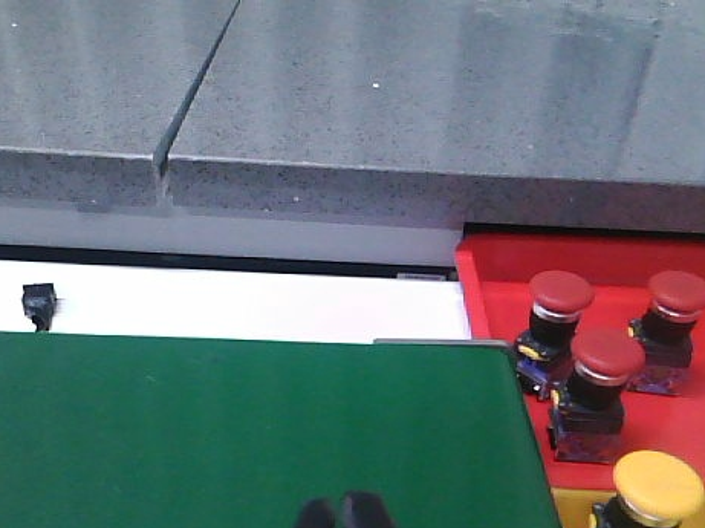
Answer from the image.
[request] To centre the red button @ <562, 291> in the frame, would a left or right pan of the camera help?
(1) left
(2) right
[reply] 2
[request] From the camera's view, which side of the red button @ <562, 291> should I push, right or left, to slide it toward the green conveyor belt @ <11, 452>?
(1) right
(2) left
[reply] 1
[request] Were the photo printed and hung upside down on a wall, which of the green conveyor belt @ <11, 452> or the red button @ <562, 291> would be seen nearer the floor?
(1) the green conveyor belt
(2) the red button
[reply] 2
